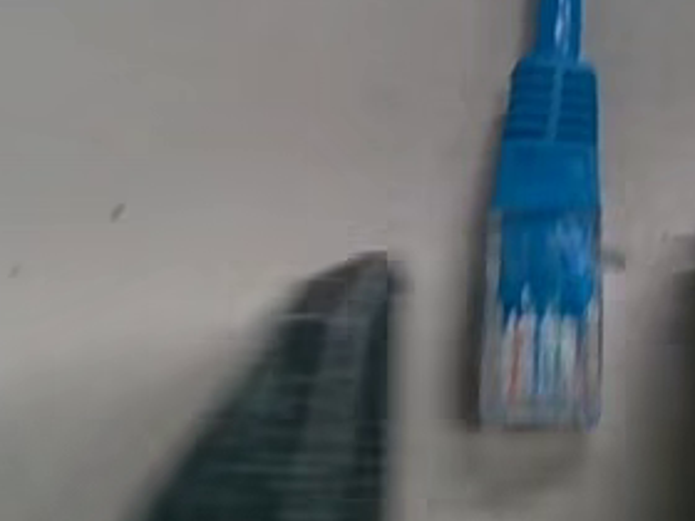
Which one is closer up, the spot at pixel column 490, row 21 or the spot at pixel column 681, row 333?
Weighing the spot at pixel column 490, row 21 against the spot at pixel column 681, row 333 for camera distance, the nearer is the spot at pixel column 681, row 333.
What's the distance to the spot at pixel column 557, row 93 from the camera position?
In camera coordinates, the spot at pixel column 557, row 93 has a depth of 10.6 centimeters.
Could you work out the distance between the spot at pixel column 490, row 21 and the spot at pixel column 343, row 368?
The spot at pixel column 343, row 368 lies at a distance from the spot at pixel column 490, row 21 of about 5.1 centimeters.
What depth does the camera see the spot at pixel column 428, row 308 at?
The depth of the spot at pixel column 428, row 308 is 10.3 centimeters.
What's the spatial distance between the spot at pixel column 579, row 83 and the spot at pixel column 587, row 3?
Going straight from the spot at pixel column 579, row 83 to the spot at pixel column 587, row 3 covers 1.4 centimeters.
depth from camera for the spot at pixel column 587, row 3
The z-distance from the camera to the spot at pixel column 587, row 3 is 11.5 centimeters.
